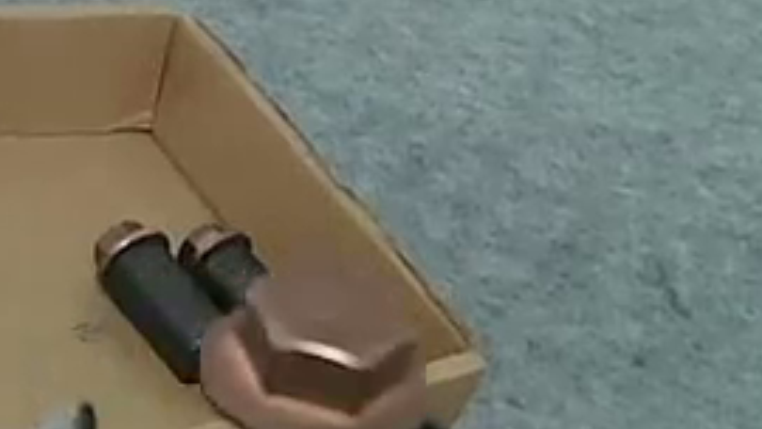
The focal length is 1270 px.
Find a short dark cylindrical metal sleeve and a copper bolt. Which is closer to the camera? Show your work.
Short dark cylindrical metal sleeve: pixel (142, 278), depth ≈ 35.5 cm
Copper bolt: pixel (311, 365), depth ≈ 11.3 cm
Comparison: 11.3 < 35.5
Closer to the camera: copper bolt
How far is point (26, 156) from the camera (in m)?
0.406
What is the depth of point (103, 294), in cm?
36.9
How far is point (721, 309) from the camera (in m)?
0.443
